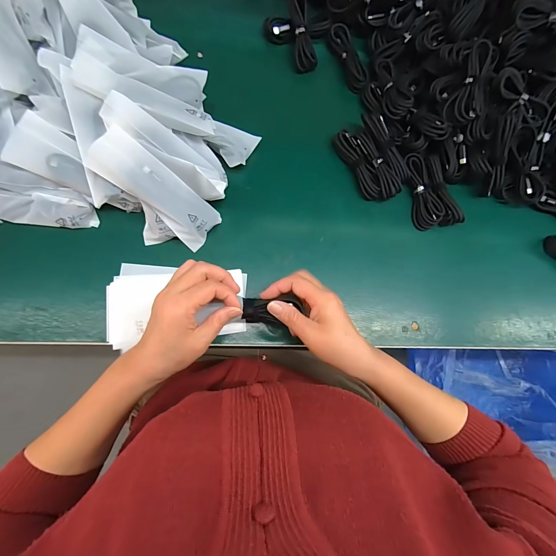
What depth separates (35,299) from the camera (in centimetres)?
34.9

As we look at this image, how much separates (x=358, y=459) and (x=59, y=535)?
0.194 m

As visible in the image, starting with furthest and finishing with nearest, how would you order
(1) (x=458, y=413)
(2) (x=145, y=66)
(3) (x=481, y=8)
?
(3) (x=481, y=8), (2) (x=145, y=66), (1) (x=458, y=413)

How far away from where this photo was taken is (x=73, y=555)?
159 millimetres

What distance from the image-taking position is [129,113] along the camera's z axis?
0.317 m

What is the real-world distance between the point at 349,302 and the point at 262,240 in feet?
0.494

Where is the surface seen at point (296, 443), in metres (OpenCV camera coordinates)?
(0.014, 0.122, 0.211)

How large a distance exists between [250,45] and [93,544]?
2.006 feet

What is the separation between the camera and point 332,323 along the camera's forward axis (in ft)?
0.963

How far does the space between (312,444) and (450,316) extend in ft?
1.029

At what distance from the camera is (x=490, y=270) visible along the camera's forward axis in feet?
1.473

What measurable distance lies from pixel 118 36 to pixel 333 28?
318mm

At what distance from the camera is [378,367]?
29.8 centimetres

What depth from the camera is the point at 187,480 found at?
0.182 meters

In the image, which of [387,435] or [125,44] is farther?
[125,44]

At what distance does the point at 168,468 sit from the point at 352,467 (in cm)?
12.3

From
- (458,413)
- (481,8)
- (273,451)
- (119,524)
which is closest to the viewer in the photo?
(119,524)

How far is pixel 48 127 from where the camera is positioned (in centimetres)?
32.4

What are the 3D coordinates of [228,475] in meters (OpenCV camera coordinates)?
(-0.032, 0.128, 0.186)

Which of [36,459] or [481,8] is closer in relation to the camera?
[36,459]

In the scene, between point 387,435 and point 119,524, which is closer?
point 119,524

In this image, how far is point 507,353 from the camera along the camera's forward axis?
47.65 inches

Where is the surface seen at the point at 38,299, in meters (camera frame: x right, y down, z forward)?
(-0.291, 0.025, 0.349)
